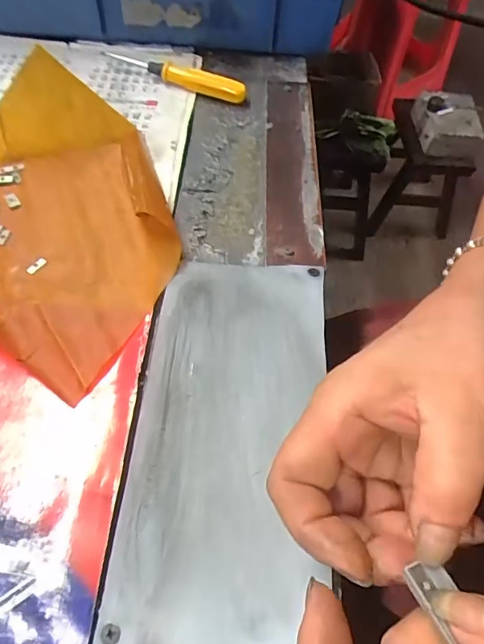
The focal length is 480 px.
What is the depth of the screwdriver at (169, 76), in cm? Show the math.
Opposite edges: (105, 54), (246, 96)
True size parallel to the image plane ≈ 12.2 cm
Apparent size = √((246 − 105)² + (96 − 54)²) = 147 px
Depth = focal length × true size ÷ apparent size = 480 × 12.2 ÷ 147 = 39.8 cm
